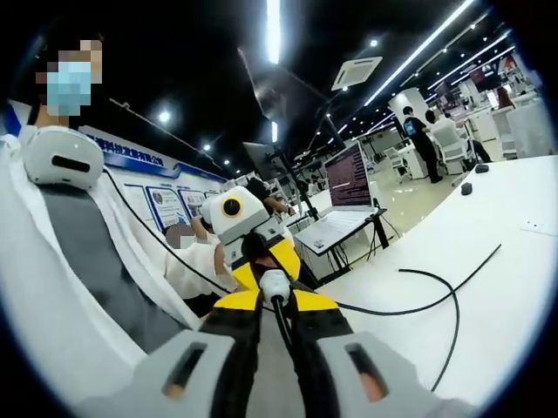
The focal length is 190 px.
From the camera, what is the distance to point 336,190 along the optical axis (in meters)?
0.81

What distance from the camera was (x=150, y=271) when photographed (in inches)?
8.42

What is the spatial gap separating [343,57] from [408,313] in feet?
10.91

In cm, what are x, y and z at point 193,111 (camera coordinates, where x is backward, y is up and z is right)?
(-233.8, 154.4, -134.4)

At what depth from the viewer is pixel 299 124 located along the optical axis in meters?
0.70

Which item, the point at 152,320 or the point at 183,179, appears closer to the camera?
the point at 152,320

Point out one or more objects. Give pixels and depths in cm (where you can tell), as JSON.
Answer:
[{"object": "black cable", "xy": [281, 324]}, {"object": "gland", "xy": [275, 284], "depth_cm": 11.8}]

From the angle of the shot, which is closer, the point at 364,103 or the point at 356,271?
the point at 356,271

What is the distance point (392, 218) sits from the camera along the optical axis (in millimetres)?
2460

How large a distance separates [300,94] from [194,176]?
10.920 ft

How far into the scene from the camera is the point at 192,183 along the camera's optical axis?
120.20 inches

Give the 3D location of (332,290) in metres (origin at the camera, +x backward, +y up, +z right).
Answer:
(-0.530, -0.258, 0.170)

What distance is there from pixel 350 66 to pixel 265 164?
8.318ft

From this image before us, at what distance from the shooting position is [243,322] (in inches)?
2.79

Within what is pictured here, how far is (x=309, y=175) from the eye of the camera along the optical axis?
4.75 meters

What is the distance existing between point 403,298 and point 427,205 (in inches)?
100.45

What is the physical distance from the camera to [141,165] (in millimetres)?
1863

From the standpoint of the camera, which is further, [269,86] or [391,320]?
[269,86]
